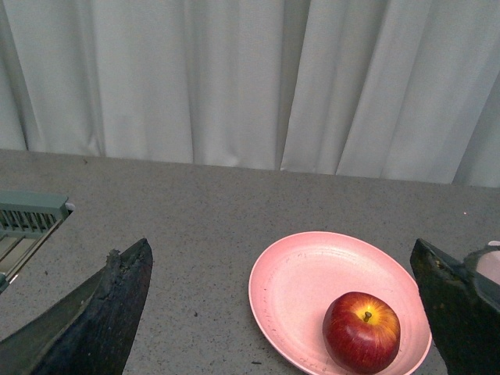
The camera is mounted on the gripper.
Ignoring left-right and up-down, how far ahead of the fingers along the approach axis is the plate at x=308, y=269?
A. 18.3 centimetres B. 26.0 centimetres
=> B.
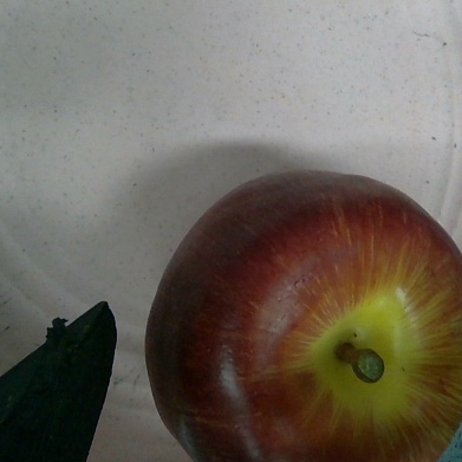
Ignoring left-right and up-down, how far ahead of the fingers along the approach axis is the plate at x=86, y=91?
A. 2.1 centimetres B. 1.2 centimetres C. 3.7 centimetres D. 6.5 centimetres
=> D.
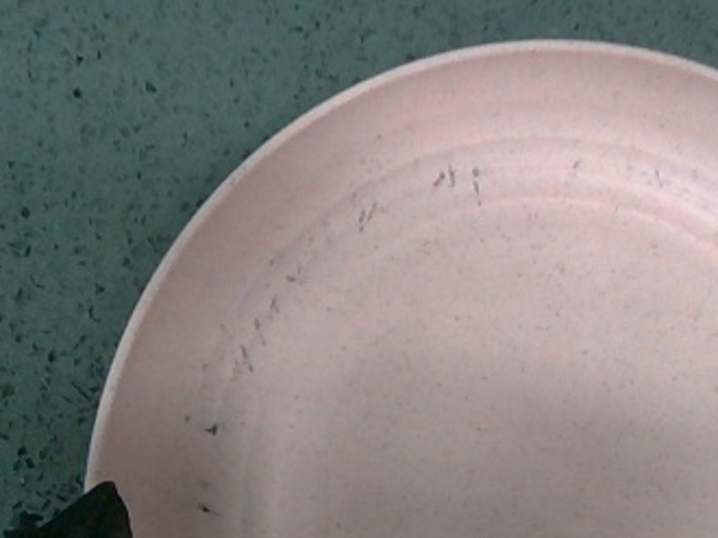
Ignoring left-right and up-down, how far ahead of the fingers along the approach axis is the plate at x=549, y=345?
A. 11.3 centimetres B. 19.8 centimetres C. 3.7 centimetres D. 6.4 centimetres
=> A.
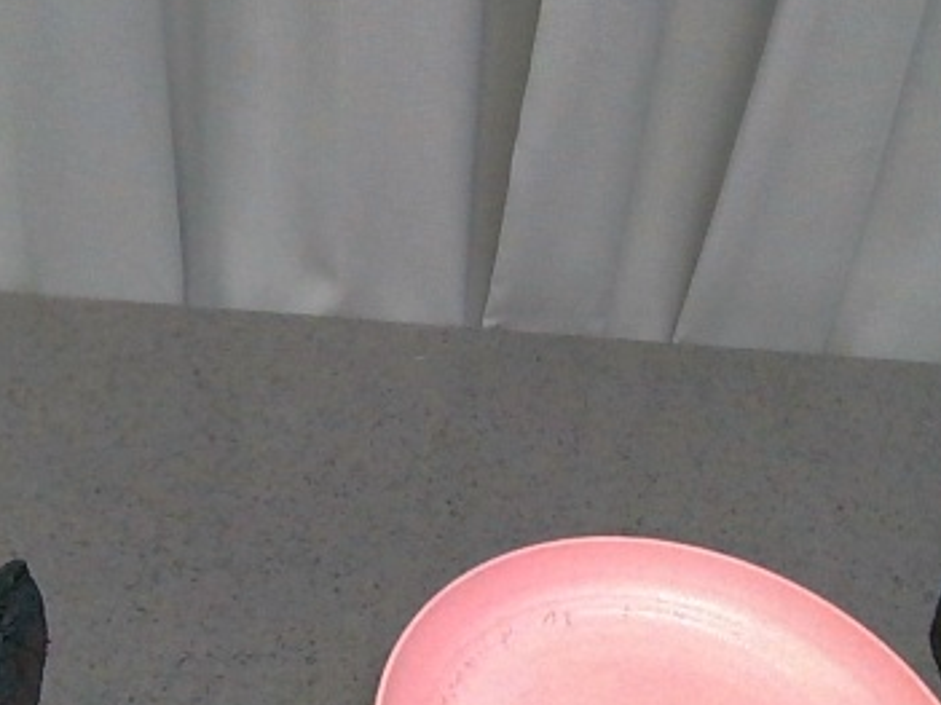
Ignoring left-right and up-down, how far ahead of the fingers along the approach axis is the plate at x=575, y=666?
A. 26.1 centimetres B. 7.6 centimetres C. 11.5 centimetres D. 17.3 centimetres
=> A.
